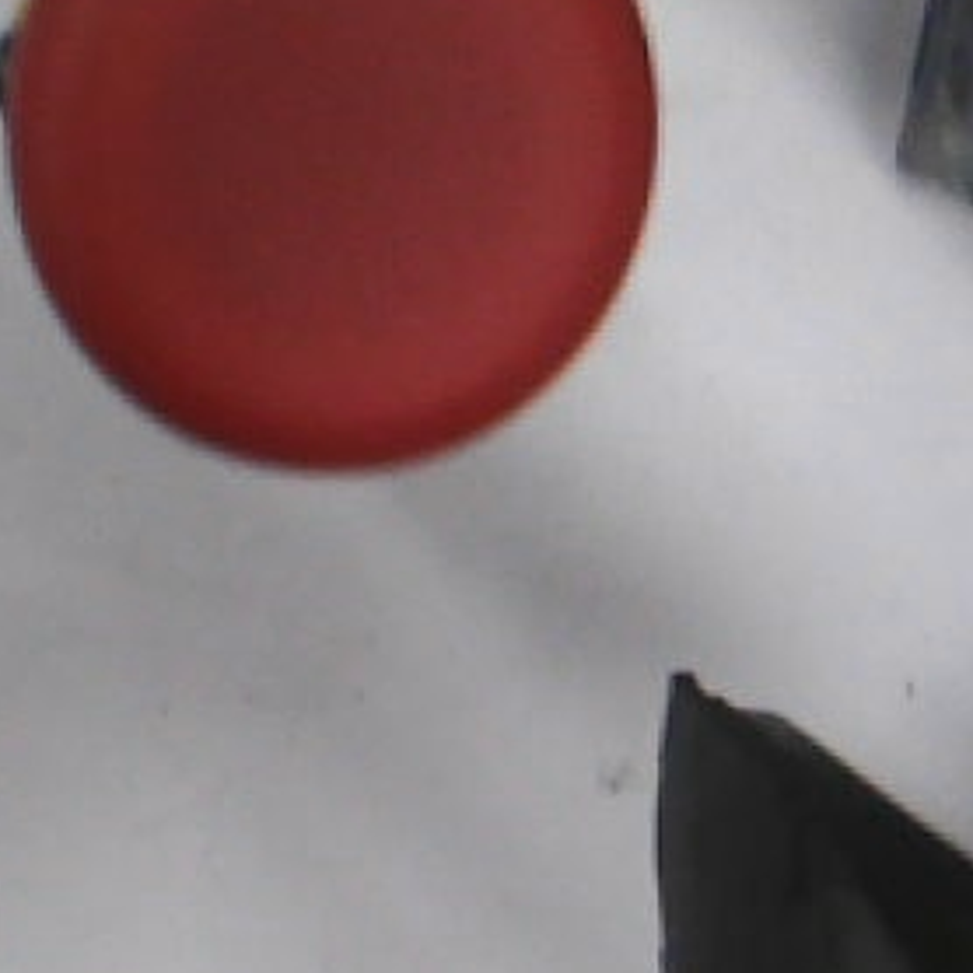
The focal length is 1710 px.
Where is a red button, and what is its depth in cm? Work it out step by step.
Location: (334, 96)
Edges: (19, 204), (647, 47)
Span in pixels = √((647 − 19)² + (204 − 47)²) = 647 px
Real span ≈ 3.8 cm
Distance from the camera = focal length × real span / span in pixels = 1710 × 3.8 / 647 = 10.0 cm
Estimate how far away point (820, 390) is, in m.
0.186
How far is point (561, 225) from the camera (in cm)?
10.0
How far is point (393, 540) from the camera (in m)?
0.184
